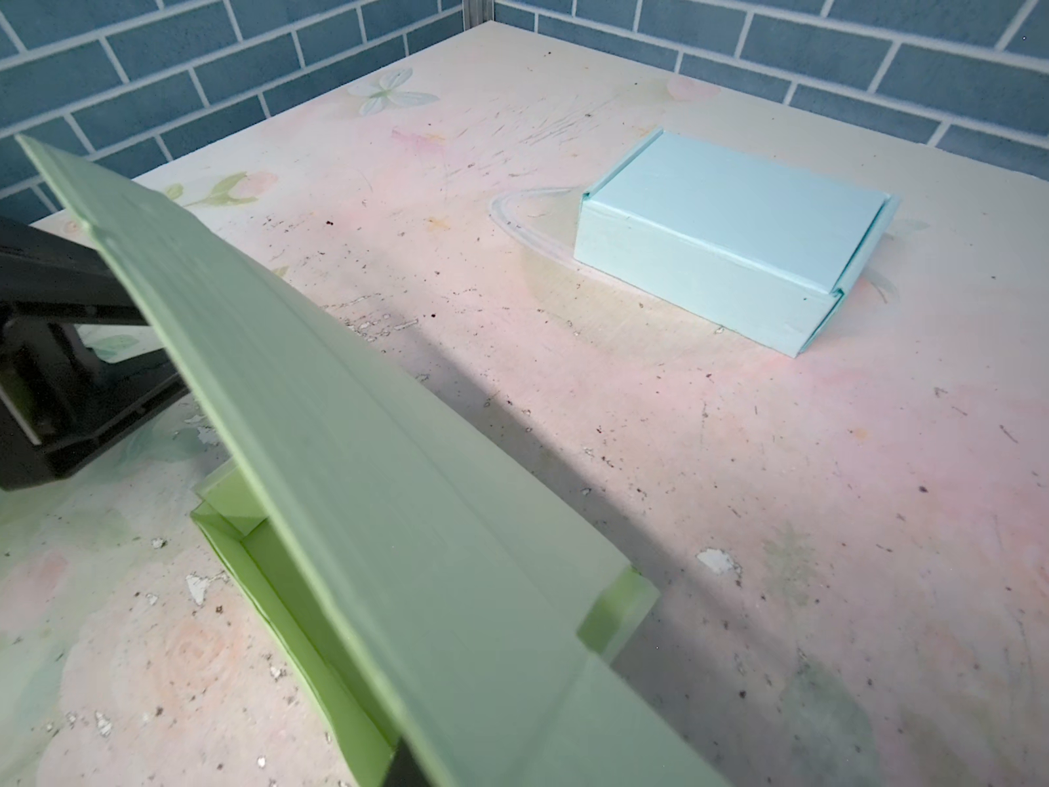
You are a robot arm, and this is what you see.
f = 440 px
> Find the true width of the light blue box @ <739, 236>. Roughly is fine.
15 centimeters wide.
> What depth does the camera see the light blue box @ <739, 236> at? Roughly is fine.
Roughly 25 centimeters.
